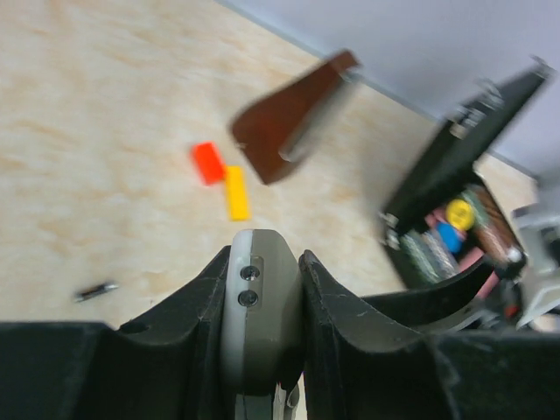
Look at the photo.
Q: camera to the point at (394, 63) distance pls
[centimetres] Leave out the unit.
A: 72.1
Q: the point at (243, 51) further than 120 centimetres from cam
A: No
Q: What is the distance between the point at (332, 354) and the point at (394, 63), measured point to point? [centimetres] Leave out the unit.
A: 75.1
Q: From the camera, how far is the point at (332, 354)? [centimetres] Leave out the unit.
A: 6.5
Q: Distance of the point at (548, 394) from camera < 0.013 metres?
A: No
